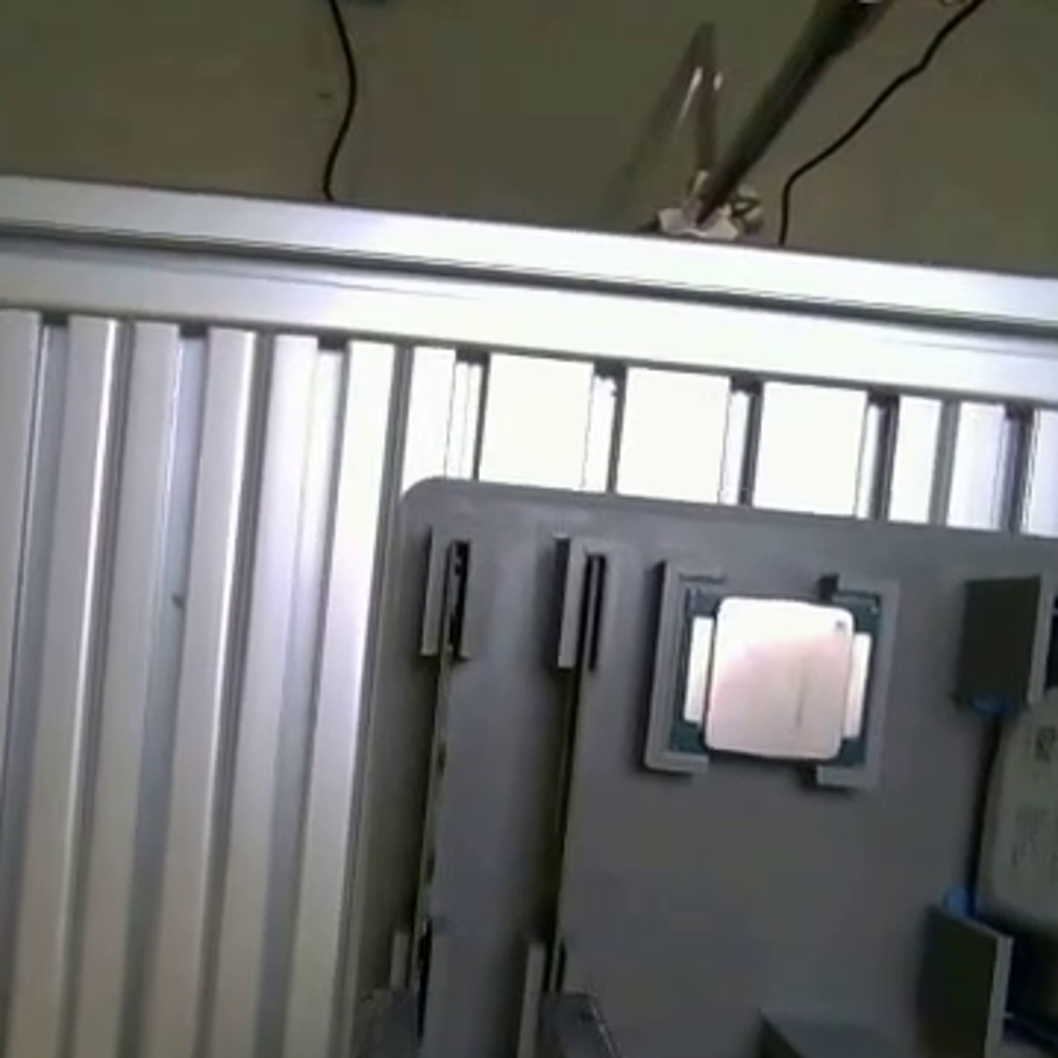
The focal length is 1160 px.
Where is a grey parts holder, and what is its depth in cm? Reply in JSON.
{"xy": [733, 900], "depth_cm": 32.9}
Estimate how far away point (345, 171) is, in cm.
116.7
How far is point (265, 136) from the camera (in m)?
1.171
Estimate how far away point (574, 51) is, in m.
1.167
